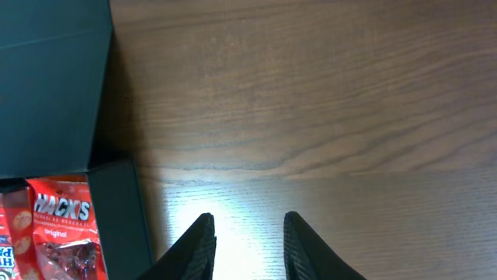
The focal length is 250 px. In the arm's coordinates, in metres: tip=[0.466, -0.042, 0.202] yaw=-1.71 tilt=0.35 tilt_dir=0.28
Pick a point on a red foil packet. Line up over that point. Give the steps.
Red foil packet: pixel (66, 239)
Going straight down, the gripper lands at: (273, 149)
Offset right in the picture ≈ -0.237 m
Offset up in the picture ≈ -0.105 m
Picture right, in the arm's axes = (cos(yaw), sin(yaw)) = (cos(-1.71), sin(-1.71)) = (-0.139, -0.990)
Picture up, in the arm's axes = (-sin(yaw), cos(yaw)) = (0.990, -0.139)
Move = offset right · picture right + offset up · picture up = -0.237 · (-0.139, -0.990) + (-0.105) · (0.990, -0.139) = (-0.071, 0.249) m
Goal = tip + move = (0.466, -0.042) + (-0.071, 0.249) = (0.395, 0.207) m
Length of the move = √((-0.071)² + 0.249²) = 0.259 m
Lined up already (within 0.02 m)? 0.259 ≥ 0.02, so no
